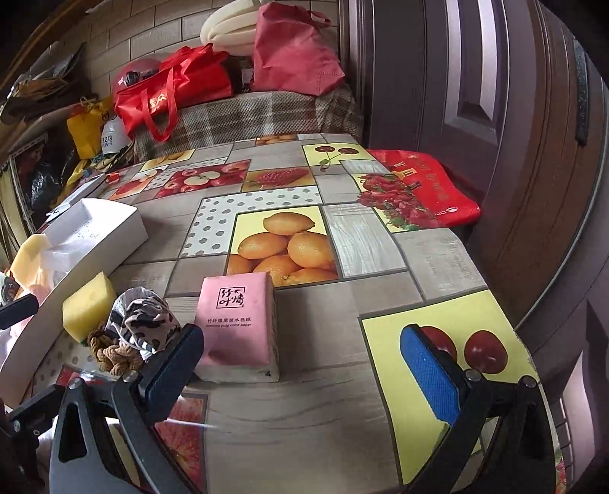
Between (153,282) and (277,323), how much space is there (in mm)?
130

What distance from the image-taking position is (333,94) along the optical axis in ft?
1.694

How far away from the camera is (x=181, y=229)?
0.828ft

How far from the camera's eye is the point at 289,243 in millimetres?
223

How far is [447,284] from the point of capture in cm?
16.9

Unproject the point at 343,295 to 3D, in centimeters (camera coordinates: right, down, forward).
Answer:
(3.1, 2.8, 17.3)

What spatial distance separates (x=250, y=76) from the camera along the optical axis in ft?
2.049

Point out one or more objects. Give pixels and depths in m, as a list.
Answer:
- pink tissue pack [240,331]: 0.124 m

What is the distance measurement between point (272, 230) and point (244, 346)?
0.473 ft

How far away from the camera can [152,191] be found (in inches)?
13.67

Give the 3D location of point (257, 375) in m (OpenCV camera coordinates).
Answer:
(-0.024, 0.065, 0.116)

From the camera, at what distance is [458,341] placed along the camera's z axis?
0.432 feet

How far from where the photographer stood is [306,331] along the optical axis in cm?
15.3

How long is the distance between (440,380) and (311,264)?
0.474 feet

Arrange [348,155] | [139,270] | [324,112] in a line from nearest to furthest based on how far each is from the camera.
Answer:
[139,270] → [348,155] → [324,112]

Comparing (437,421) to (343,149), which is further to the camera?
(343,149)

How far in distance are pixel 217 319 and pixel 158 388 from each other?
0.067 metres

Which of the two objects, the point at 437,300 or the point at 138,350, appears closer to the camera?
the point at 138,350
